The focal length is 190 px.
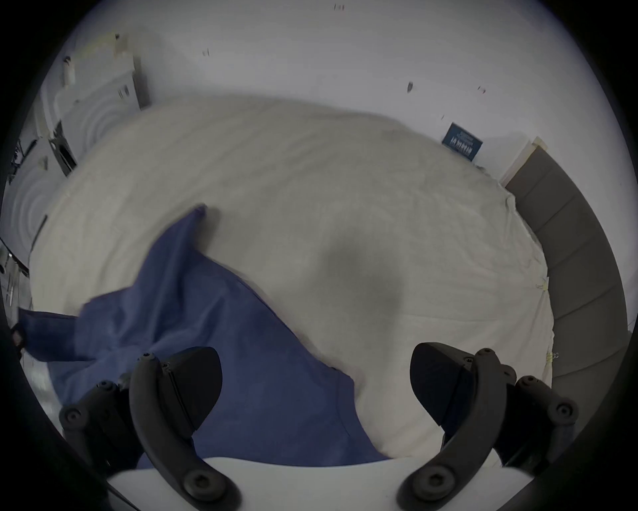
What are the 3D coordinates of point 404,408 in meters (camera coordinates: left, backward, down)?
(-0.099, -0.156, 0.175)

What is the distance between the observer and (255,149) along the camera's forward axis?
1.084 ft

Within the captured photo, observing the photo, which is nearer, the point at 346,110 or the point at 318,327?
the point at 318,327

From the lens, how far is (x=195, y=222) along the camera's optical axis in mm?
218

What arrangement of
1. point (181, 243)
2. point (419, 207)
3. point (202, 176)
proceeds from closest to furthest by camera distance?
point (181, 243)
point (202, 176)
point (419, 207)

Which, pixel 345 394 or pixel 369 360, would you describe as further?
pixel 369 360

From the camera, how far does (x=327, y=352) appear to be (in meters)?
0.181

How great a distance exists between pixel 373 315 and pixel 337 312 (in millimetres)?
44

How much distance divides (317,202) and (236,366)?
0.239 meters

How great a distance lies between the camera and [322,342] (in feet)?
0.609

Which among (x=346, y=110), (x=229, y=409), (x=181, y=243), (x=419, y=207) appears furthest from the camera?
(x=346, y=110)

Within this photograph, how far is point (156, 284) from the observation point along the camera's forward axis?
0.546ft

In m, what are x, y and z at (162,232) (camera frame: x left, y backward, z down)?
(0.225, -0.209, -0.033)

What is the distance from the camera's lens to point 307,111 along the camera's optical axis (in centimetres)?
48.2

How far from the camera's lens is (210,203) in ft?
0.813

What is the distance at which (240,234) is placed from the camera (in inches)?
9.10

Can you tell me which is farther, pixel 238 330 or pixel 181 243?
pixel 181 243

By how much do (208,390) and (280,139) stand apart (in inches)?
17.20

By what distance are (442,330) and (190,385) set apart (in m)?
0.269

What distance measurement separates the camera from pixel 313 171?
0.313 metres

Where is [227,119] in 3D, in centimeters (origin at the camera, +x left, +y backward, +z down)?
(26.1, -40.4, -38.7)

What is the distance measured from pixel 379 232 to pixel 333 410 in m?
0.235

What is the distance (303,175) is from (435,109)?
2.260 ft
